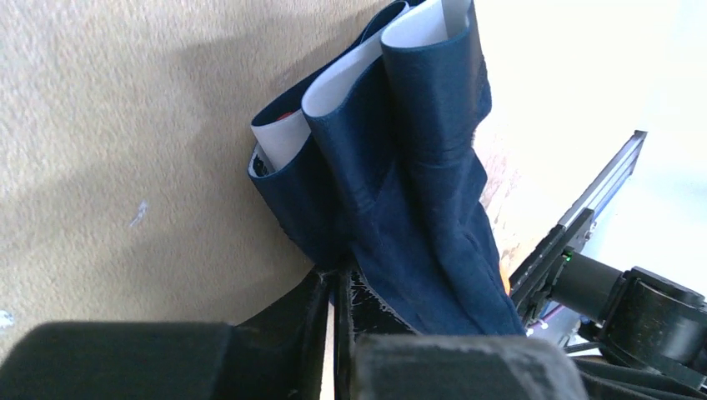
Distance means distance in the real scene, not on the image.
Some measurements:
Input: Estimate the distance that separates point 654,154 and point 266,67.
Output: 65.7 centimeters.
Input: quick check: point 363,276 or point 222,97 closer to cam?
Output: Point 222,97.
Input: What depth does the camera see point 243,201 at?
Output: 11.4 centimeters.
Input: Let me know whether point 266,67 is farther from the camera than 4 centimeters.
Output: Yep.
Input: How far back from the lens is point 654,154?
Output: 54.7 centimeters.
Input: closer one? point 461,42 / point 439,220
Output: Point 461,42.
Input: Work out how far point 222,97 is from point 461,42.
Output: 6.3 centimeters.
